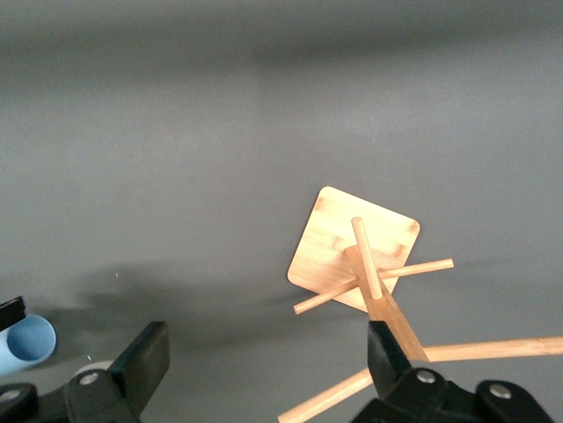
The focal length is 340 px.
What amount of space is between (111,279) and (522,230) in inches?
26.08

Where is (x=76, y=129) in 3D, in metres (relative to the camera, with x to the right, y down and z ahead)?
(-0.337, -0.136, 0.549)

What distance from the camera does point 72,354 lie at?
0.59 meters

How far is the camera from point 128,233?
1.841 feet

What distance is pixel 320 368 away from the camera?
0.56m

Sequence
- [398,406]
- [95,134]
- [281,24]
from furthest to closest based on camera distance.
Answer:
[95,134] → [281,24] → [398,406]

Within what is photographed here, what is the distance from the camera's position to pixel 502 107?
1.629 ft

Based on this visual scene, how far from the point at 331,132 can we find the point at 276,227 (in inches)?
6.67

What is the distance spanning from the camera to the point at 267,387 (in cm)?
57.1

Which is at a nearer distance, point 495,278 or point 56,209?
point 495,278

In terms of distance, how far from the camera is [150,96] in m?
0.54

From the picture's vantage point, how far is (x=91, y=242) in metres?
0.57

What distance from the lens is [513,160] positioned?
0.50 metres

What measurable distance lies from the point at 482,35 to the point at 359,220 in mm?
404

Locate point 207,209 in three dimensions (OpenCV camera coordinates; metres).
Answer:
(-0.123, -0.006, 0.547)

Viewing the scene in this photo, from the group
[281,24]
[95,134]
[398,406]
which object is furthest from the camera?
[95,134]

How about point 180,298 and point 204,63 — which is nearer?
point 204,63

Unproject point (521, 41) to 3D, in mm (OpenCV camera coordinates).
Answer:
(342, -246, 486)

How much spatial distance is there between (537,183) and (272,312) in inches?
17.79

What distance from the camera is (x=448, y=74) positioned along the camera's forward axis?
1.633 feet

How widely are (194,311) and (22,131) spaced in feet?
1.35

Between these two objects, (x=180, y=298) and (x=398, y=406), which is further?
(x=180, y=298)

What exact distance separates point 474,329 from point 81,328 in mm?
656
